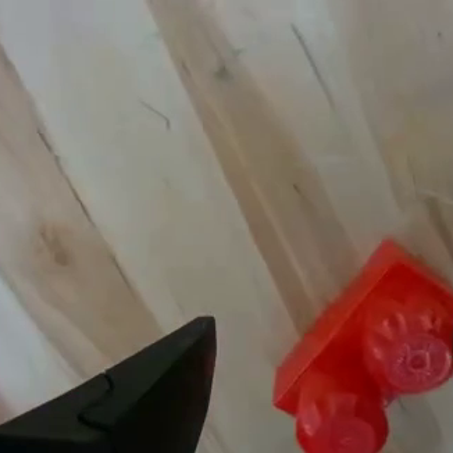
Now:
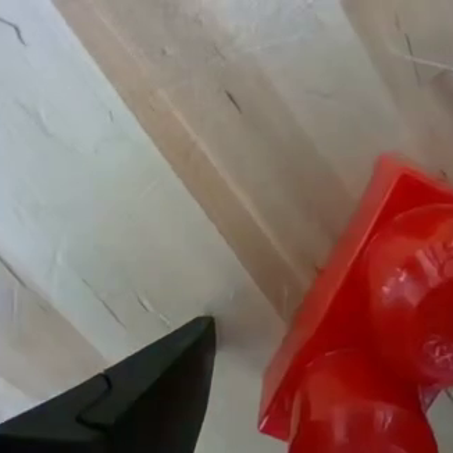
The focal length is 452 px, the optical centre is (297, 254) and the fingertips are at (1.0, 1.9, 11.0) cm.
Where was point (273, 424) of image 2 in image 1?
[284, 402]
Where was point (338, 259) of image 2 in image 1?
[344, 302]
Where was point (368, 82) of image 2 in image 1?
[384, 194]
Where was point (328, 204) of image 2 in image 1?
[343, 264]
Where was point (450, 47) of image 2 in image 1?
[439, 184]
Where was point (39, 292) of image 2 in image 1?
[133, 285]
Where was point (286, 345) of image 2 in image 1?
[298, 351]
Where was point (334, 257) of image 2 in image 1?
[341, 300]
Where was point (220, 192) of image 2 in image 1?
[274, 244]
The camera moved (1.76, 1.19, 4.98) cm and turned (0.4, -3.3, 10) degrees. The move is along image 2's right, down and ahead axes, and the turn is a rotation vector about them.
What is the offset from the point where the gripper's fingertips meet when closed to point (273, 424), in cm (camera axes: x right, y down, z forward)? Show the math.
Same point in image 1: (284, 402)
Lens distortion: small
Without the rotation = (284, 402) rotated by (-0.4, 3.3, -10) degrees = (336, 403)
Disparity in x = 336 - 273 = 63 px
Pixels from centre = 336 - 297 = 39 px
Depth = (focal length * move right - pixels from centre * move ahead) / disparity = (452 * 1.76 - 39 * 4.98) / 63 = (795.52 - 194.22) / 63 = 601.3 / 63 = 9.5 cm
Right of the camera = (x - centre x) * depth / focal length = (273 - 297) * 9.5 / 452 = -0.5 cm
Down from the camera = (y - centre y) * depth / focal length = (424 - 254) * 9.5 / 452 = 3.6 cm
Offset = (right, down, depth) - fingertips = (-0.5, 3.6, 9.5) - (1.0, 1.9, 11.0) = (-1.5, 1.7, -1.5) cm
Between the fingers? maybe
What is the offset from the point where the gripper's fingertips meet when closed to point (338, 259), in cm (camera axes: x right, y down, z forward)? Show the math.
Same point in image 1: (344, 302)
Lens distortion: small
Without the rotation = (344, 302) rotated by (-0.4, 3.3, -10) degrees = (378, 294)
Disparity in x = 378 - 338 = 40 px
Pixels from centre = 378 - 297 = 81 px
Depth = (focal length * move right - pixels from centre * move ahead) / disparity = (452 * 1.76 - 81 * 4.98) / 40 = (795.52 - 403.38) / 40 = 392.14 / 40 = 9.8 cm
Right of the camera = (x - centre x) * depth / focal length = (338 - 297) * 9.8 / 452 = 0.9 cm
Down from the camera = (y - centre y) * depth / focal length = (259 - 254) * 9.8 / 452 = 0.1 cm
Offset = (right, down, depth) - fingertips = (0.9, 0.1, 9.8) - (1.0, 1.9, 11.0) = (-0.1, -1.8, -1.2) cm
Between the fingers? no
